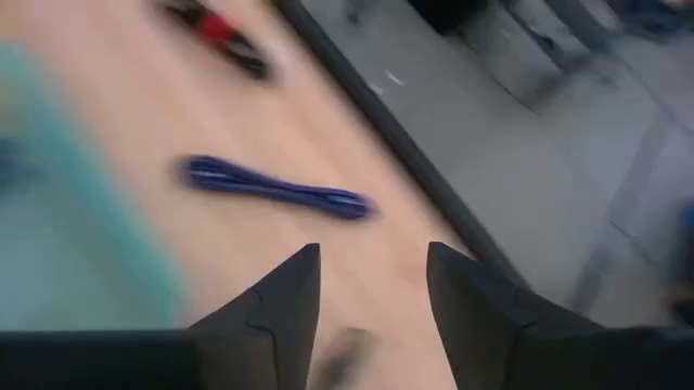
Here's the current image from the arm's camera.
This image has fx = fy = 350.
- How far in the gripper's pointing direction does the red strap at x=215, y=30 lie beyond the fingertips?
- The red strap at x=215, y=30 is 25.6 cm ahead.
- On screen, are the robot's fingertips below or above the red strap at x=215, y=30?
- In the picture, the robot's fingertips are below the red strap at x=215, y=30.
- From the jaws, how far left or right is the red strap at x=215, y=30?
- 12.9 cm left.
